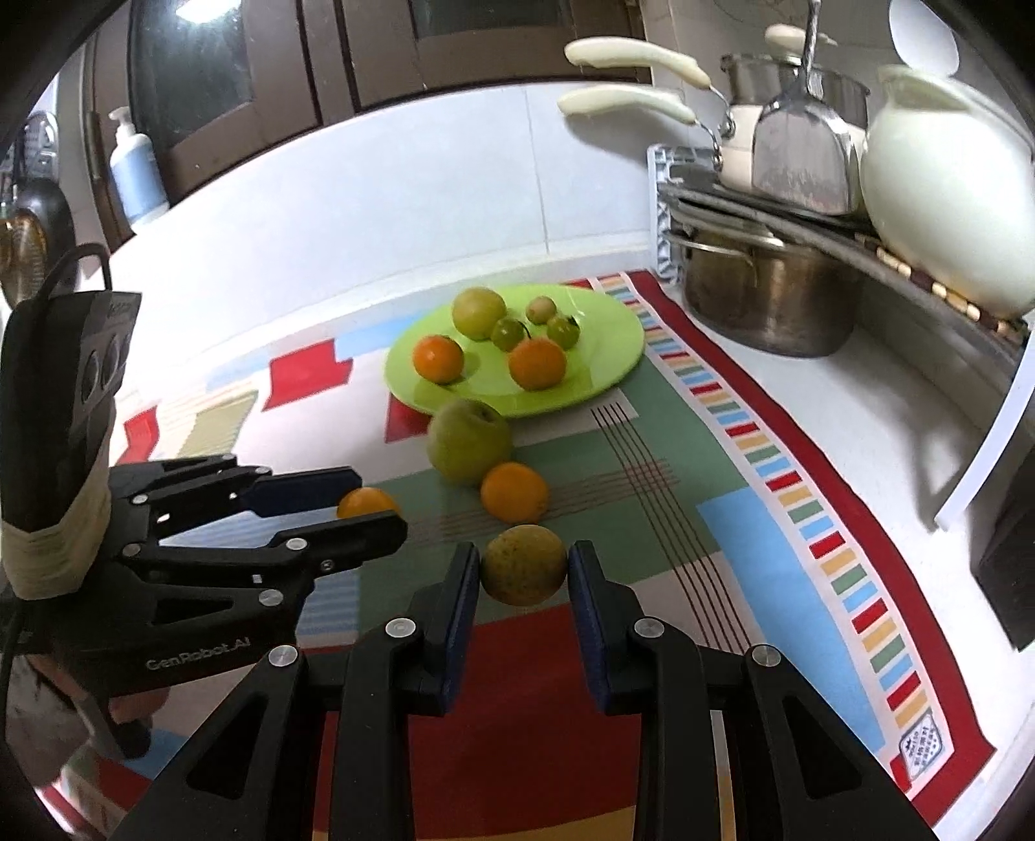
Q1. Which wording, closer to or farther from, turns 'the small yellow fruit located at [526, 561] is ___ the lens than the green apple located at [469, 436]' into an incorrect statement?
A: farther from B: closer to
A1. A

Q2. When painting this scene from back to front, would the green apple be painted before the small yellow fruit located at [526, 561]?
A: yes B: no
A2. A

